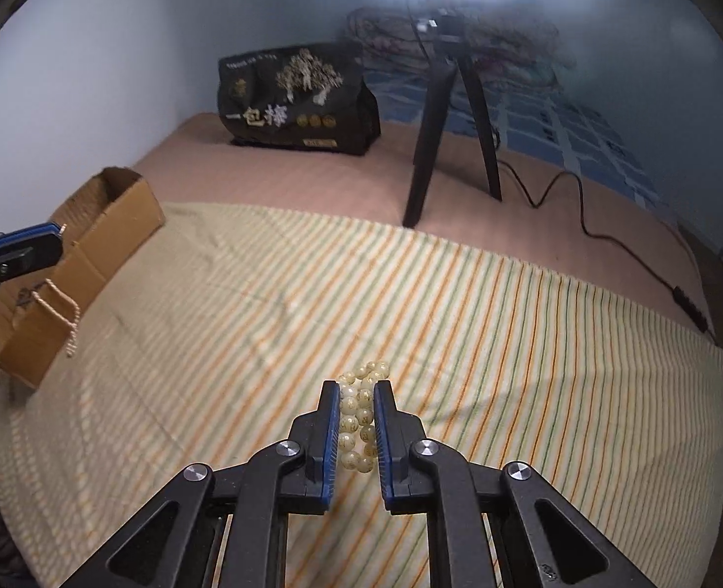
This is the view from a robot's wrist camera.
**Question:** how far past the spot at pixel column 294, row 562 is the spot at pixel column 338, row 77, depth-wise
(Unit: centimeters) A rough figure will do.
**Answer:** 18 centimetres

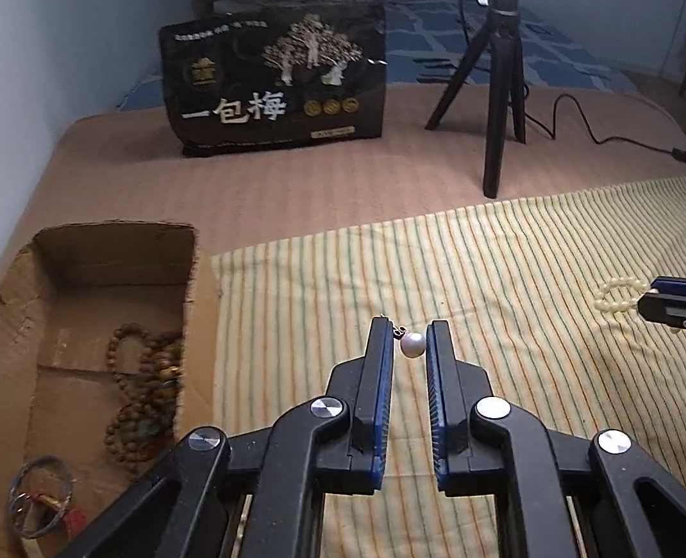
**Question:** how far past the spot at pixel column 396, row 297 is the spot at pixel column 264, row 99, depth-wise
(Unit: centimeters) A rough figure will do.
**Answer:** 9 centimetres

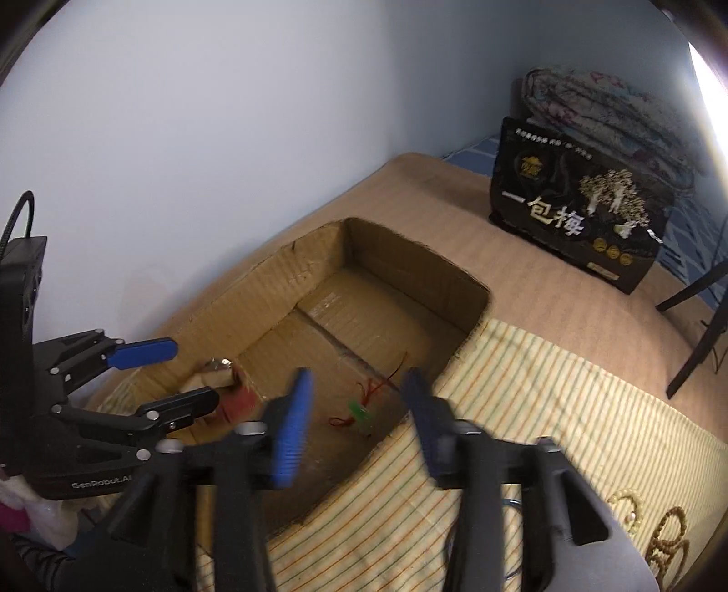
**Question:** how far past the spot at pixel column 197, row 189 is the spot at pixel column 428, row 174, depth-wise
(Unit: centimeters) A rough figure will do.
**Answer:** 16 centimetres

